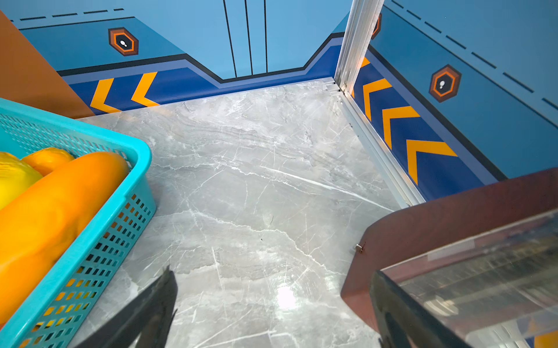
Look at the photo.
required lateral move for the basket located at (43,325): left
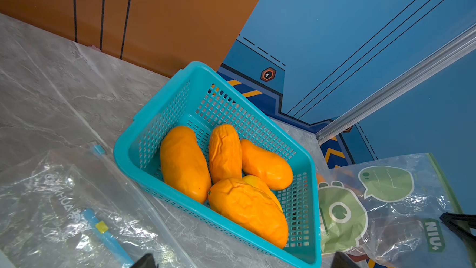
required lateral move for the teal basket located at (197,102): left
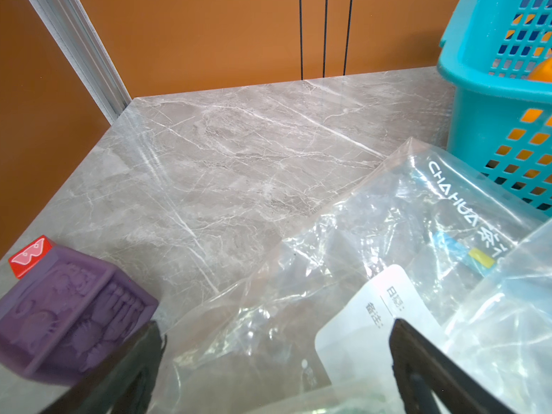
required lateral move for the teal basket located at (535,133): right
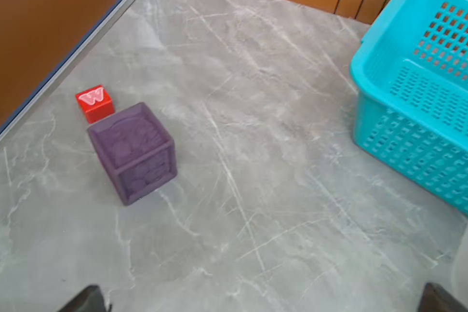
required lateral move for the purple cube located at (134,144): left
